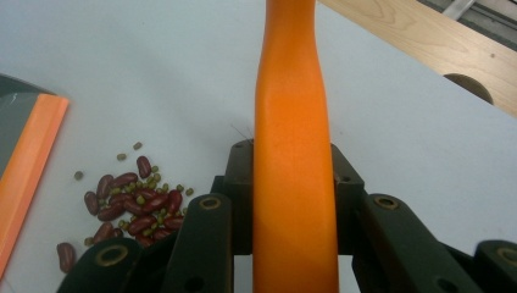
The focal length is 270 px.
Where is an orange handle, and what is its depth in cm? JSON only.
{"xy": [295, 239], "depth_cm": 6.9}
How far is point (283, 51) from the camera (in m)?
0.09
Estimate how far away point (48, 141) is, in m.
0.17
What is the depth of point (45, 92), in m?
0.18
